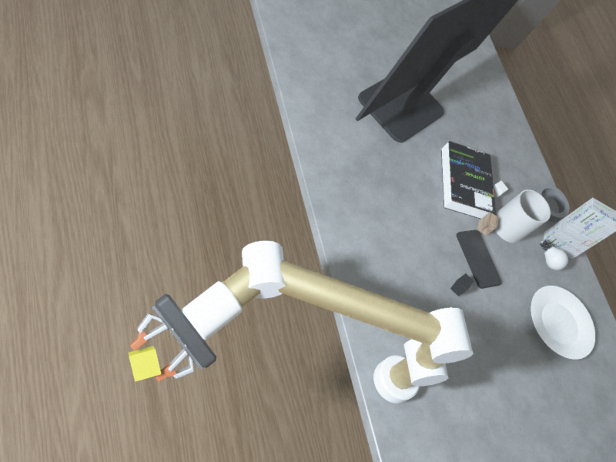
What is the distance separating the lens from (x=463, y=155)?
177.4 cm

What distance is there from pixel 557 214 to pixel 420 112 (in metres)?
0.45

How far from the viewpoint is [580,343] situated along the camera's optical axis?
65.28 inches

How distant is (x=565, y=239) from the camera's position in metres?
1.75

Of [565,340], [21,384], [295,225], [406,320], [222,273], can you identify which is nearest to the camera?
[406,320]

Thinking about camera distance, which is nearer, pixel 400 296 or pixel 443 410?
pixel 443 410

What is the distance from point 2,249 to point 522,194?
140.5 cm

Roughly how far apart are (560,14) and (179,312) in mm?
3294

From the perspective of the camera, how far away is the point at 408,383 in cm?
134.4

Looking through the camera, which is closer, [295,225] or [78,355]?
[78,355]

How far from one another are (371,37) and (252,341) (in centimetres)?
95.1

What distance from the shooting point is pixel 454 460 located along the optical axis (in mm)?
1386

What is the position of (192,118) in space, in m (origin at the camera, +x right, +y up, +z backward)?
(-0.403, 0.389, -2.424)

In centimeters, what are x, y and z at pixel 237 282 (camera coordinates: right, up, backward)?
(-11.5, -8.5, -113.9)

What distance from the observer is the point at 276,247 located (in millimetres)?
1169

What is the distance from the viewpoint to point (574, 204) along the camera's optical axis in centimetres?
301.4

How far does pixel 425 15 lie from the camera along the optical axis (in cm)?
205.6
